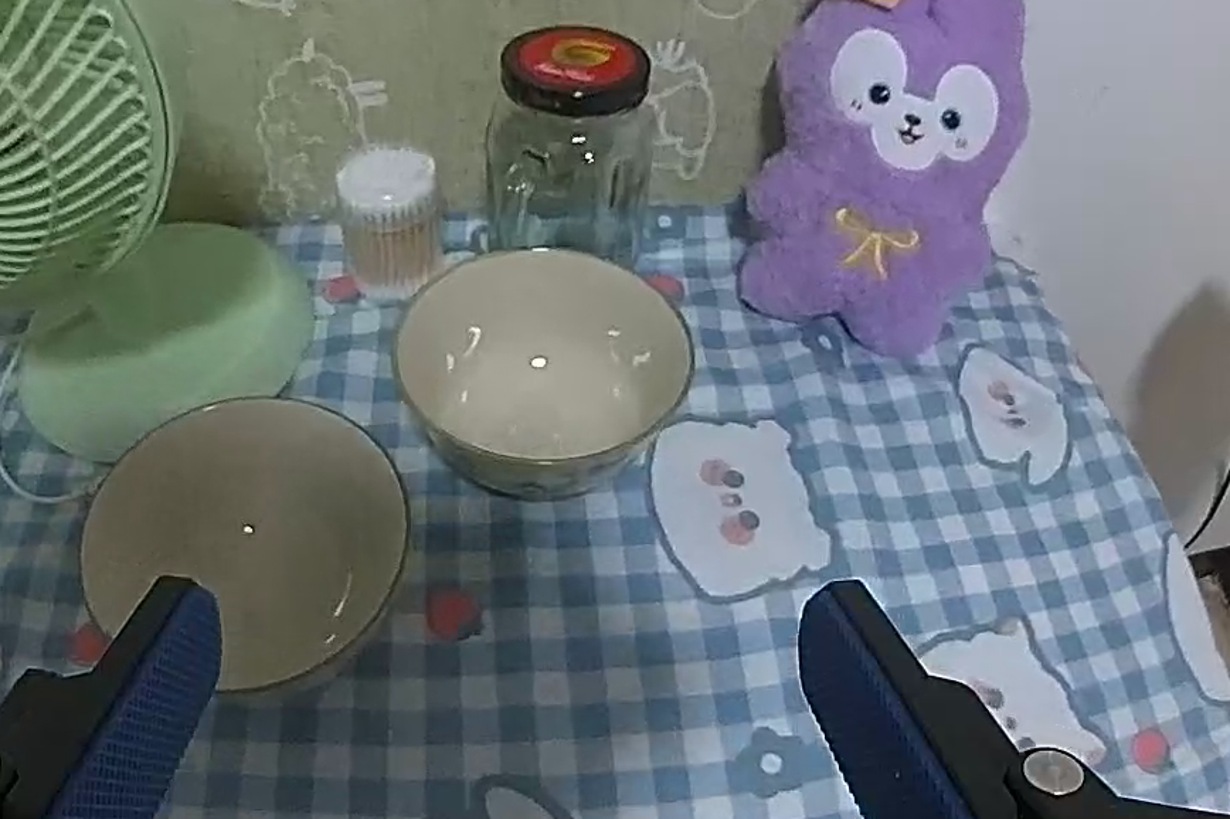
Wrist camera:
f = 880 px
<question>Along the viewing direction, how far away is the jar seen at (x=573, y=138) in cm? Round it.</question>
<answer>39cm</answer>
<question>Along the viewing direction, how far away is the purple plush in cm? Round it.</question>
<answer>39cm</answer>
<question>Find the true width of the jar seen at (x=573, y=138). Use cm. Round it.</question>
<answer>8cm</answer>
